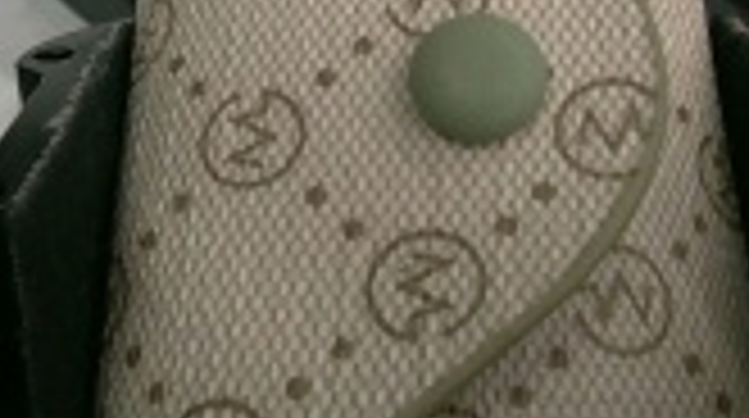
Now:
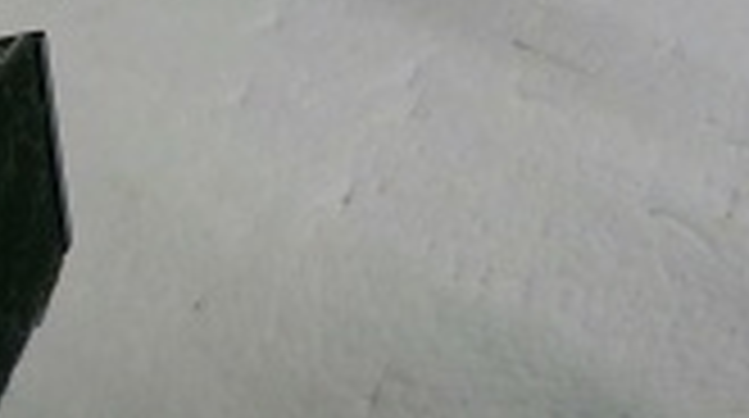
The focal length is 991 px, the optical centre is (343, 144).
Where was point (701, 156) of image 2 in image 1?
out of view
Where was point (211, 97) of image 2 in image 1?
out of view
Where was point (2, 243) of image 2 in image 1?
on the gripper
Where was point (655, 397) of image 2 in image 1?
out of view
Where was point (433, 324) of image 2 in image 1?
out of view
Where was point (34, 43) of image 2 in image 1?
on the gripper
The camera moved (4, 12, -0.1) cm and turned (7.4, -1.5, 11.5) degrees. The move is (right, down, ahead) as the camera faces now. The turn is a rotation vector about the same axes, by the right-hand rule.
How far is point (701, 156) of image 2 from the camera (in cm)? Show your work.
Match in image 1: out of view, so can't triangulate
Depth by eye ≈ 15.3 cm
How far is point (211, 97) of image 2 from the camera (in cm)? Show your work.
Match in image 1: out of view, so can't triangulate
Depth by eye ≈ 16.7 cm
